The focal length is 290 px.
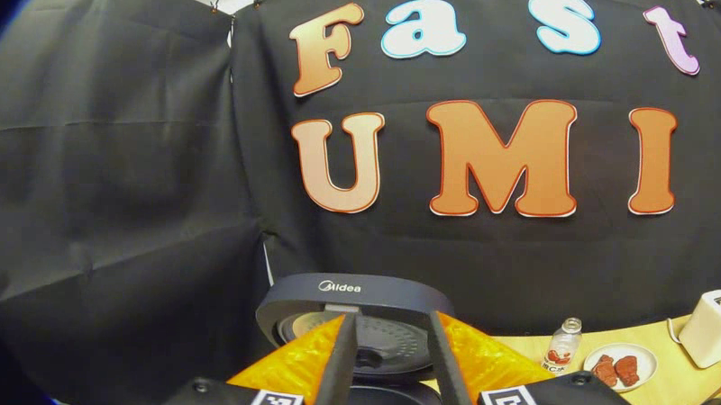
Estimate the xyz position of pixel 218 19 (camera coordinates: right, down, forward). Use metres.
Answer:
(-0.593, -0.825, 0.832)

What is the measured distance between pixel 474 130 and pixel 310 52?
1.938 feet

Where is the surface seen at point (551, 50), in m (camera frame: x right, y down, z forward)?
(0.457, -0.422, 0.495)

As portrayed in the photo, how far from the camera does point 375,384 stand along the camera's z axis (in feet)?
1.195

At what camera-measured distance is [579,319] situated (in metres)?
0.566

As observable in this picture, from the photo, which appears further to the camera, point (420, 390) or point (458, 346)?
point (420, 390)

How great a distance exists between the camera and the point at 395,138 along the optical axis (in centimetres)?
71.4

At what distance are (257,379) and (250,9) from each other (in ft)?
4.336

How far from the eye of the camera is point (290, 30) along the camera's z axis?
2.715ft

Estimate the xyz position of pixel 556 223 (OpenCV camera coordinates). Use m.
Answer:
(0.458, 0.060, 0.564)

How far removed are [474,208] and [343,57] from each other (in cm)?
61.0

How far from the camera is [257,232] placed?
104.5 centimetres

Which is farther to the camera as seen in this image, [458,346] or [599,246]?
[599,246]

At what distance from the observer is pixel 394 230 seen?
77.0cm

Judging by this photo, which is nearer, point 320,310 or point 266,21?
point 320,310

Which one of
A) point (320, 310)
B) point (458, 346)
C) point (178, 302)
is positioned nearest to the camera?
point (458, 346)

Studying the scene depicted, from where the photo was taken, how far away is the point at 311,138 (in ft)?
2.783

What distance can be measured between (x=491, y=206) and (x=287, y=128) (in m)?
0.700

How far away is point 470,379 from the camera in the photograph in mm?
79

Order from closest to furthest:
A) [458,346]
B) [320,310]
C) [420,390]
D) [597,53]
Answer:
[458,346]
[320,310]
[420,390]
[597,53]

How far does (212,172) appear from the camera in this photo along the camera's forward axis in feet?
2.817

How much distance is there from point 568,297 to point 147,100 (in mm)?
1307

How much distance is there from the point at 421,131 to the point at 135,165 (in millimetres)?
754
